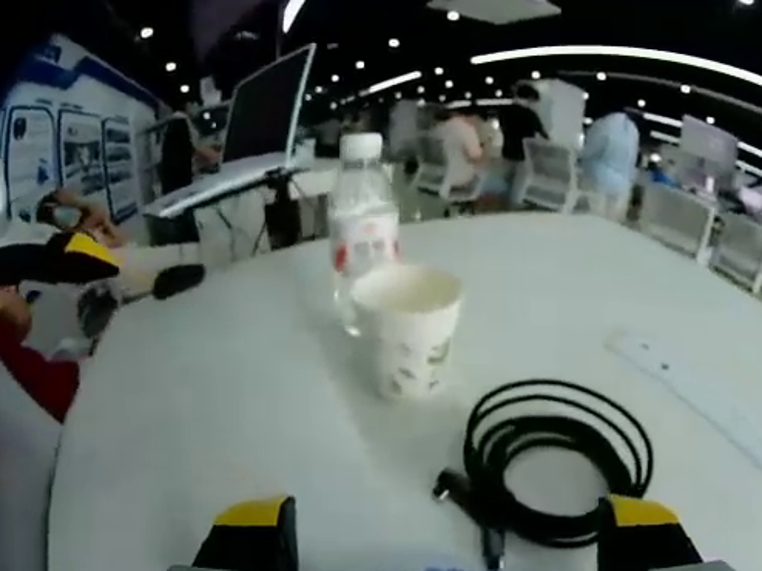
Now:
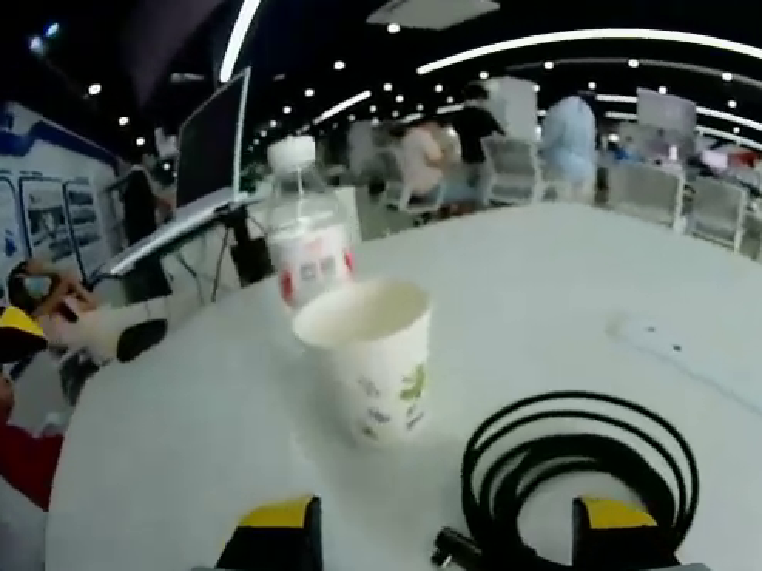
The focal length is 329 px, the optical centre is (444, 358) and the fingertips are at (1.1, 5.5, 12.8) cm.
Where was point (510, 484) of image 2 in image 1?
[502, 444]
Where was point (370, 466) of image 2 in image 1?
[393, 415]
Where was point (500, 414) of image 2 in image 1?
[503, 388]
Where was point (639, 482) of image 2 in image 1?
[606, 465]
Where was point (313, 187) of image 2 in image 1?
[375, 178]
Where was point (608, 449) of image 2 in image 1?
[585, 434]
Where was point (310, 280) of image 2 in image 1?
[363, 256]
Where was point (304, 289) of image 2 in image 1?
[357, 263]
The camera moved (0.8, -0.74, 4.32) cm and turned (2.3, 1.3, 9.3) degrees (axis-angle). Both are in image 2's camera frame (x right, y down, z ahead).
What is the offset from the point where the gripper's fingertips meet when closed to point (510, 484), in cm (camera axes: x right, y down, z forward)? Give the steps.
In image 1: (502, 444)
Lens distortion: too large to triangulate
Depth by eye ~ 14.3 cm
Right of the camera ~ 3.1 cm
Down from the camera ~ 5.9 cm
From the fingertips = (right, down, depth) - fingertips = (3.1, 5.9, 14.3) - (1.1, 5.5, 12.8) = (2.0, 0.4, 1.5) cm
If I closed now, would that point be between the fingertips? no
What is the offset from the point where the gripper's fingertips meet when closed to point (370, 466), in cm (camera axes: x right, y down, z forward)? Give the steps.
In image 1: (393, 415)
Lens distortion: too large to triangulate
Depth by eye ~ 17.4 cm
Right of the camera ~ -4.1 cm
Down from the camera ~ 6.1 cm
From the fingertips = (right, down, depth) - fingertips = (-4.1, 6.1, 17.4) - (1.1, 5.5, 12.8) = (-5.2, 0.6, 4.6) cm
If I closed now, would that point be between the fingertips? no
